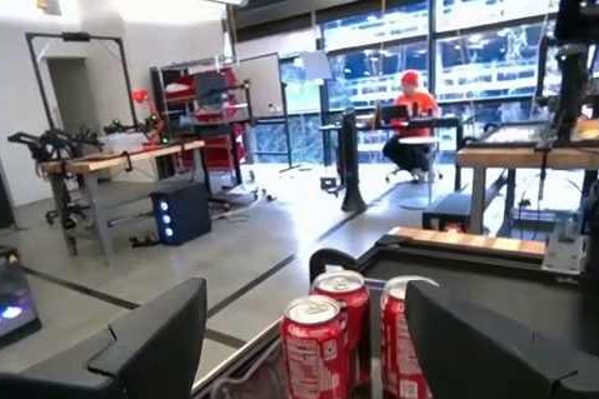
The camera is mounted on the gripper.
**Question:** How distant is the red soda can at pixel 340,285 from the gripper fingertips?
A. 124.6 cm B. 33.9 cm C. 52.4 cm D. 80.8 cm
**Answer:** B.

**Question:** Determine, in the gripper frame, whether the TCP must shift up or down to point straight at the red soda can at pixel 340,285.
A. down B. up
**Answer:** A.

